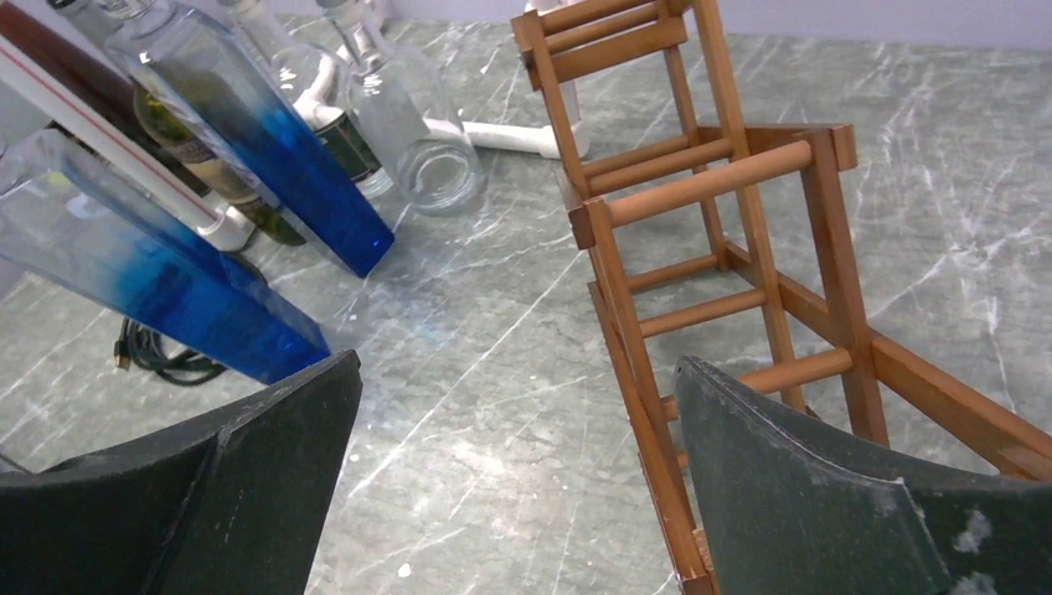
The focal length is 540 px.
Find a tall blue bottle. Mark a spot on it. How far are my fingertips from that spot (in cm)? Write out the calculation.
Where the fingertips would meet: at (514, 362), depth ≈ 14.9 cm
Tall blue bottle: at (180, 52), depth ≈ 34.3 cm
Forward = object depth − fingertip depth = 34.3 − 14.9 = 19.4 cm
Right of the fingertips ≈ -22.3 cm
Down from the fingertips ≈ -17.5 cm
Straight-line distance = √(forward² + right² + down²) = √(19.4² + (-22.3)² + (-17.5)²) = 34.3 cm
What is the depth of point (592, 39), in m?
0.405
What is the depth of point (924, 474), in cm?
6.5
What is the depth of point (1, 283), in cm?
69.6
